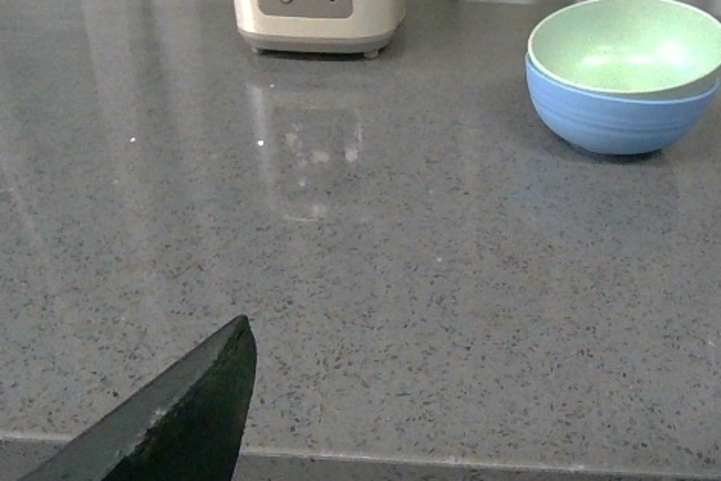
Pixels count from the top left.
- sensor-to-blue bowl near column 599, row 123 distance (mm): 395
